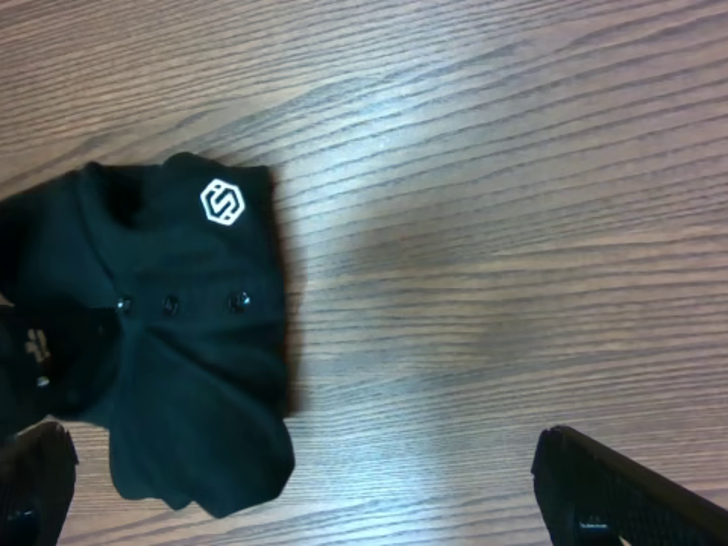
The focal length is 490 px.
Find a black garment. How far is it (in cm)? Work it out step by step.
Location: (106, 240)
Edges: (121, 167), (160, 498)
Span in pixels = sqrt((160 - 121)^2 + (498 - 167)^2) = 333 px
Real span: about 21.6 cm
Distance from the camera = focal length * real span / span in pixels = 490 * 21.6 / 333 = 31.8 cm
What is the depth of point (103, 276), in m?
0.315
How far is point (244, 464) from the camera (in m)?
0.299
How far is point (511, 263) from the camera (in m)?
0.302
